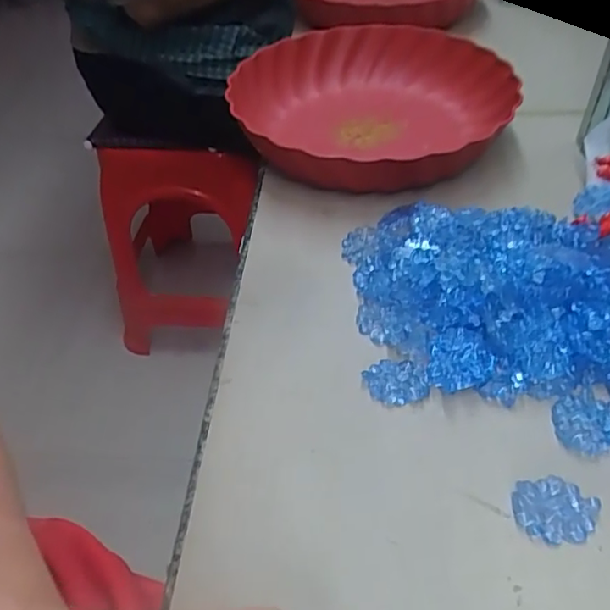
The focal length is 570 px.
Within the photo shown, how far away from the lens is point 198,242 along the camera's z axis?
1.541 m

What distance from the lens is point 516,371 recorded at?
31.3 cm

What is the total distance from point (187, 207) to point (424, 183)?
1.029 meters

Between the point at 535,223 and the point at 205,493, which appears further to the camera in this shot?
the point at 535,223

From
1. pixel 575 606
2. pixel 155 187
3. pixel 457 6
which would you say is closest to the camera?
pixel 575 606

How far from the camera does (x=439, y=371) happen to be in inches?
12.54

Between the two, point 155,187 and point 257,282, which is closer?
point 257,282

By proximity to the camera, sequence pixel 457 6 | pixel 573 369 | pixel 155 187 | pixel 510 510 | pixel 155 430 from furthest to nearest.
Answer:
pixel 155 430, pixel 155 187, pixel 457 6, pixel 573 369, pixel 510 510

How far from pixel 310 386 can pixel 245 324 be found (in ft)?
0.218

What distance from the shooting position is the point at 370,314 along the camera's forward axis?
36.1 centimetres

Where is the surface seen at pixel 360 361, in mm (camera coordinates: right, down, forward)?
(33, 33, 339)

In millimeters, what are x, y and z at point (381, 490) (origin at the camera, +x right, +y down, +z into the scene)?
(38, 93, 286)

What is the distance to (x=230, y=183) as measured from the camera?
0.986 m

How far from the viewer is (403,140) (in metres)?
0.495

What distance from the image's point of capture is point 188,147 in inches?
38.57

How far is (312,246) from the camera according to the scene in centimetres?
42.3

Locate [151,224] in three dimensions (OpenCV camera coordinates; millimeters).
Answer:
(-403, -210, 1508)

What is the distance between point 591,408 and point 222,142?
0.773 m

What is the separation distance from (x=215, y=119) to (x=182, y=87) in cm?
6.7

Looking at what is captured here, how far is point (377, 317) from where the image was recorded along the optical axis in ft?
1.178

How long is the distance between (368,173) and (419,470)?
0.218 meters

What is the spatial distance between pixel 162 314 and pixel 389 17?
2.741 ft

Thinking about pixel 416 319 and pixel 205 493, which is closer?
pixel 205 493
